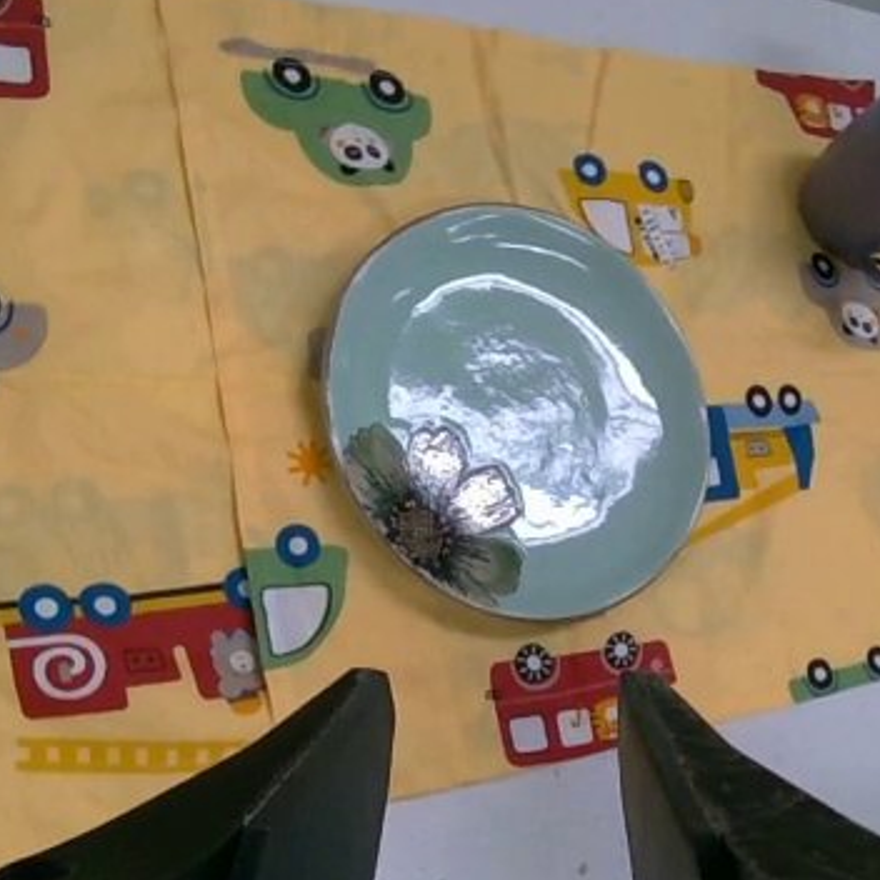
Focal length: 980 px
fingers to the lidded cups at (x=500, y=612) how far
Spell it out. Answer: No lidded cups visible.
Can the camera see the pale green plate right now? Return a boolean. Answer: True
